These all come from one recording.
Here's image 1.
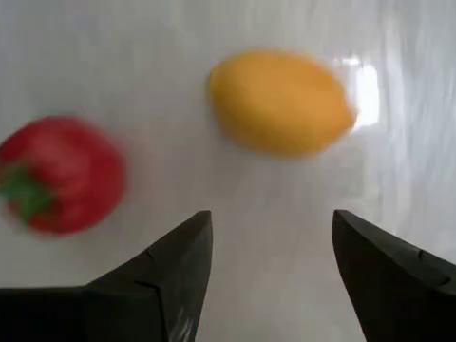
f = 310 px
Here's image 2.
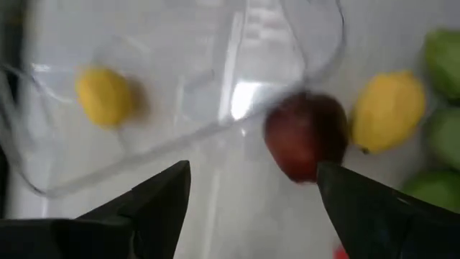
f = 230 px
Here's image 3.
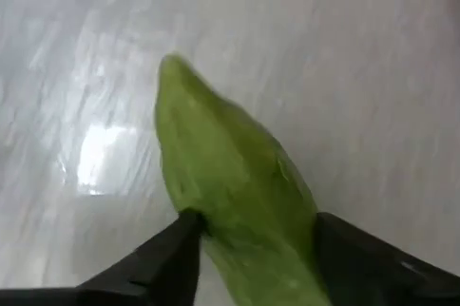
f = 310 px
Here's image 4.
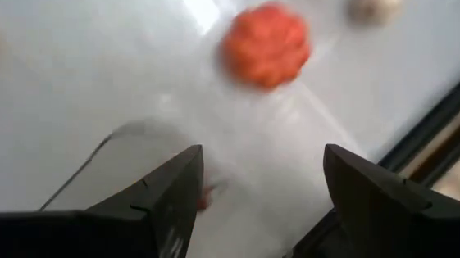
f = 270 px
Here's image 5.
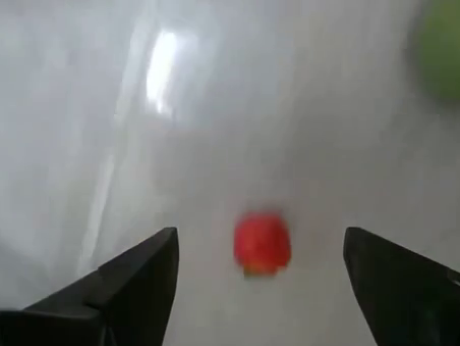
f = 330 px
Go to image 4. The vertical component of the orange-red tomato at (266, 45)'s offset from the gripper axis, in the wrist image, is 1.1 inches up.
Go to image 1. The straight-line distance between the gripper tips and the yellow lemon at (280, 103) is 3.2 inches.
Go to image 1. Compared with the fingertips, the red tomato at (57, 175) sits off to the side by 4.1 inches left.
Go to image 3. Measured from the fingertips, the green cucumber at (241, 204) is 0.5 inches away.
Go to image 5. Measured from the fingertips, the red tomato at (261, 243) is 3.1 inches away.
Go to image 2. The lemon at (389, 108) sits 5.3 inches from the gripper's fingertips.
